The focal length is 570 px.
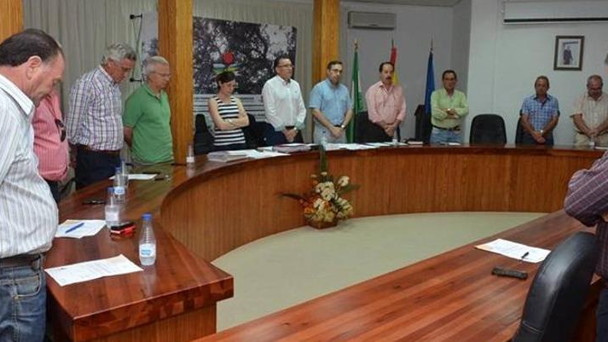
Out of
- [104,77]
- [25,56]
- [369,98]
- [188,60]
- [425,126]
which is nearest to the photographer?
[25,56]

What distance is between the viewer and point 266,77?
28.1 ft

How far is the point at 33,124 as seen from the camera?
9.32 feet

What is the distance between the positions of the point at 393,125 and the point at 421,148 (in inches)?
26.7

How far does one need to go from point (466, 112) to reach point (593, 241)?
5430mm

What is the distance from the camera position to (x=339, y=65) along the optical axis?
19.4ft

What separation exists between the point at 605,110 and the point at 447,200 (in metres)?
2.49

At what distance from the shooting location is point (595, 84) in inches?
262

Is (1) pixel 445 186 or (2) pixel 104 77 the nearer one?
(2) pixel 104 77

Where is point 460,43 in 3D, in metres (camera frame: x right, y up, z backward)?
(2.47, 2.00, -8.92)

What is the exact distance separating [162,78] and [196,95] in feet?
12.3

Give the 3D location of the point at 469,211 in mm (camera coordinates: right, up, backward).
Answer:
(1761, -435, -6039)

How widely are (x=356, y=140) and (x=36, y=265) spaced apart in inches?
192

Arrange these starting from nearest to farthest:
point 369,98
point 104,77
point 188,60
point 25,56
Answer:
point 25,56 < point 104,77 < point 188,60 < point 369,98

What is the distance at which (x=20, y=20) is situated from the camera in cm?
307

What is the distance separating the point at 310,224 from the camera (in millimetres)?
5220

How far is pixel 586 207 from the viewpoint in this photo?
4.91ft

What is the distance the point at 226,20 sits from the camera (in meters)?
8.08

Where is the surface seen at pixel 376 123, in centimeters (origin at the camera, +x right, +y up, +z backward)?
(80, 53, -626)

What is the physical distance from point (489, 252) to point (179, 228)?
1968 mm

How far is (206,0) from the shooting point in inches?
311

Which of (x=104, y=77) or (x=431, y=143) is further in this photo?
(x=431, y=143)

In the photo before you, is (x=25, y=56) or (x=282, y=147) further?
(x=282, y=147)
